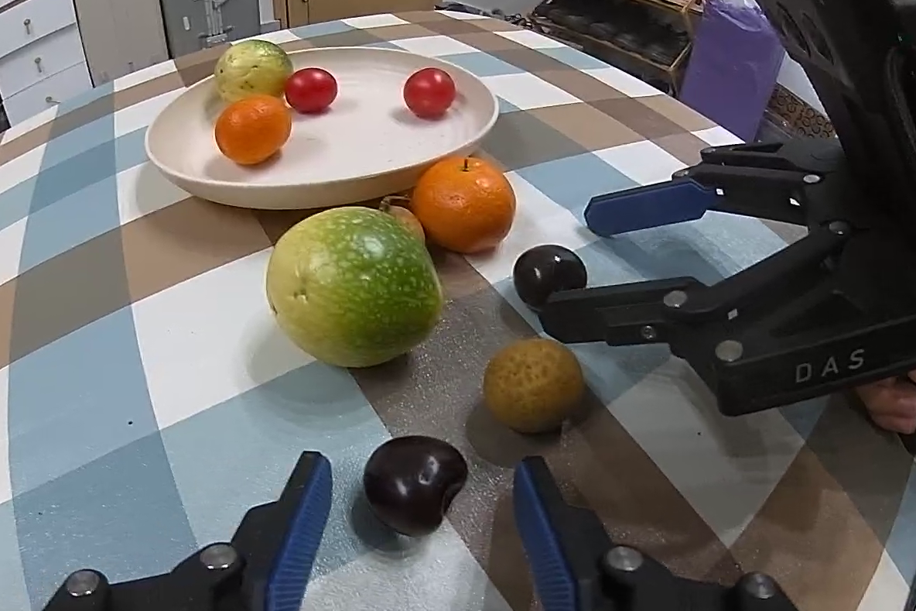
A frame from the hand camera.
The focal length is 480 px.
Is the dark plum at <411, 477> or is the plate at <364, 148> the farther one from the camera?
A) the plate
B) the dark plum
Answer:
A
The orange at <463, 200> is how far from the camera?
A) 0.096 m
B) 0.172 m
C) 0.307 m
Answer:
B
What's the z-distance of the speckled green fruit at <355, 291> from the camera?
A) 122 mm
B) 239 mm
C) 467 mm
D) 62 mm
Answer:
A
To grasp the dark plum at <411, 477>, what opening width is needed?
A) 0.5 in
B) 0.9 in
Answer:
B
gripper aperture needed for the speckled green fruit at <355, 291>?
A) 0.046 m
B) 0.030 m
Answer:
A
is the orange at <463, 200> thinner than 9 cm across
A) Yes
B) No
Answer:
A
